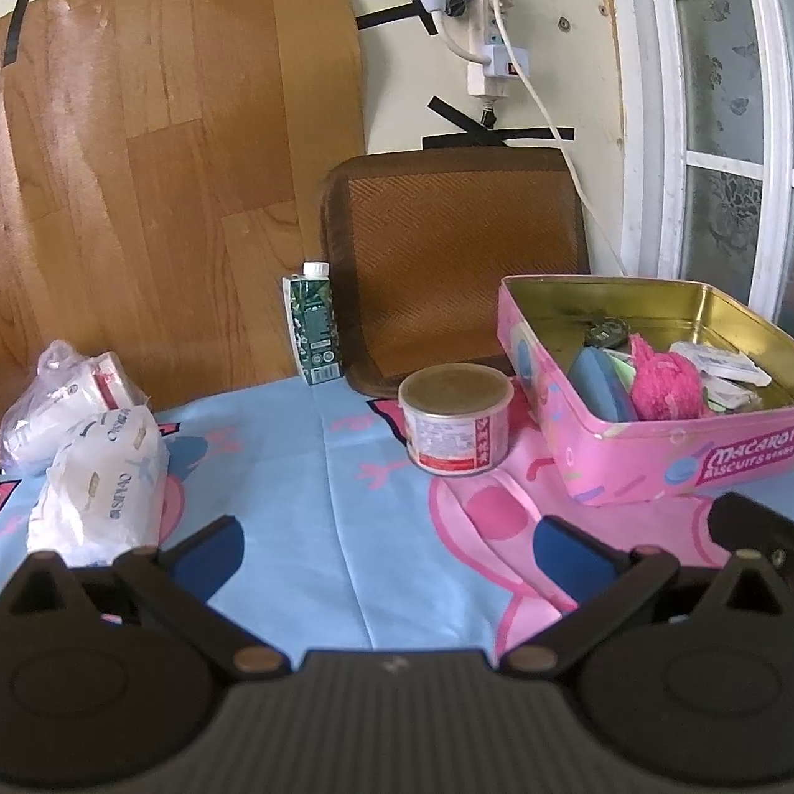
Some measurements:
Taking depth into account, what's the distance between the white packet at (98, 508) and the round can at (454, 407)? Report lengths in inches. Digits only.
9.8
Tell me if the round can at (454, 407) is wider than 1 inch. (yes/no)
Yes
How far is the fuzzy pink toy at (665, 391) from where the picture was taken? Report lengths in inches. Digits only.
11.7
Which is the more faraway one, the round can at (454, 407) or the white packet at (98, 508)?
round can
